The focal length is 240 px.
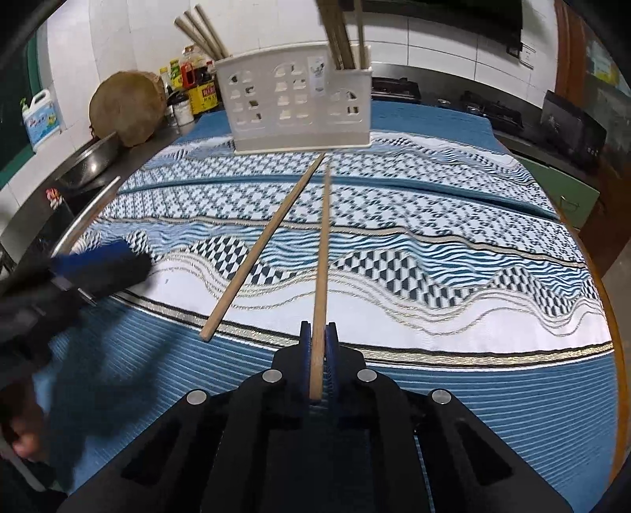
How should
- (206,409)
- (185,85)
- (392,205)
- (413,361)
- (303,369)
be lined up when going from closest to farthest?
(206,409)
(303,369)
(413,361)
(392,205)
(185,85)

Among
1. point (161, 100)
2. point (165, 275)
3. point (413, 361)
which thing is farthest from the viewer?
point (161, 100)

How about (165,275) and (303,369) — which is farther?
(165,275)

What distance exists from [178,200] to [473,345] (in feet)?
1.04

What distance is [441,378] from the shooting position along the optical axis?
4.45 inches

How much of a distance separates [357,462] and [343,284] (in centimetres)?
11.0

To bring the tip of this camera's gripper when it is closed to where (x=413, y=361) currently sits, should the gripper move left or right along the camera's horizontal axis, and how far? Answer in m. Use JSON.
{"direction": "right", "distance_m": 0.055}

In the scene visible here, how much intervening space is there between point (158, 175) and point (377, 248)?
34.7 cm

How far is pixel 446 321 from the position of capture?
13.4 cm

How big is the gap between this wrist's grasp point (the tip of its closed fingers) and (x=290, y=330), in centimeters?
2.0

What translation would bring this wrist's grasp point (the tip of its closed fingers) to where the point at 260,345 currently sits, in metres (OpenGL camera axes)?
(-0.033, -0.009, -0.007)

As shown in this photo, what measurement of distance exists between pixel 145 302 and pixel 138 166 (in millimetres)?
477

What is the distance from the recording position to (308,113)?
25.4cm

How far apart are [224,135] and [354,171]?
0.948ft

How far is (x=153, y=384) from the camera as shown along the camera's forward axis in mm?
120

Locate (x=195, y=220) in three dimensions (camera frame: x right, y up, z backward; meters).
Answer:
(-0.118, 0.048, -0.217)

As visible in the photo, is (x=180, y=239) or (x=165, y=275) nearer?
(x=165, y=275)

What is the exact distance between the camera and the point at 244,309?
0.15 metres

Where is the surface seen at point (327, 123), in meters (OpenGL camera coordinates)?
(0.016, 0.180, -0.264)

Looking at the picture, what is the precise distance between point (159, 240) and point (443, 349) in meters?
0.26

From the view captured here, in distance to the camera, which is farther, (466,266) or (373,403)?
(466,266)

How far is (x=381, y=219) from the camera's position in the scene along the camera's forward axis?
0.20 m

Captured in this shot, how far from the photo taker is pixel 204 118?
482mm

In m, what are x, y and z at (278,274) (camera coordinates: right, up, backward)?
(-0.025, -0.004, -0.169)

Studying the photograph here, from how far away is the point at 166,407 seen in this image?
0.11 m

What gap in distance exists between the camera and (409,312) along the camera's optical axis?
141mm

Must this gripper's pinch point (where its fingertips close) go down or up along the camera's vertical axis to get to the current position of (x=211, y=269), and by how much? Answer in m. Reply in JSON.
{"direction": "up", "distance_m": 0.036}
